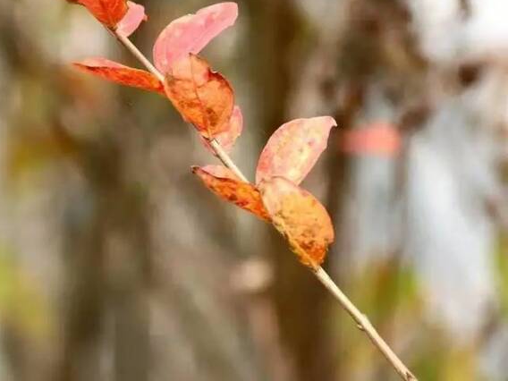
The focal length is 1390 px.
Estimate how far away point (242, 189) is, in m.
0.452
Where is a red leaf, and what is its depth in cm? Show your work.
Pixel: (121, 74)
Edge pixels: (72, 63), (163, 87)
Size in the image = √((163 − 72)² + (87 − 63)²) = 94 px
Actual size ≈ 3.1 cm
Distance from the camera = focal length × actual size ÷ size in the image = 1390 × 3.1 ÷ 94 = 45.8 cm
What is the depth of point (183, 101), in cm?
46.6
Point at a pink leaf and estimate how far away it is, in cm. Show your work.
Pixel: (192, 33)
Edge pixels: (154, 58), (236, 4)
Size in the image = √((236 − 154)² + (58 − 4)²) = 98 px
Actual size ≈ 3.5 cm
Distance from the camera = focal length × actual size ÷ size in the image = 1390 × 3.5 ÷ 98 = 49.6 cm
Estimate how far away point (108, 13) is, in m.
0.472
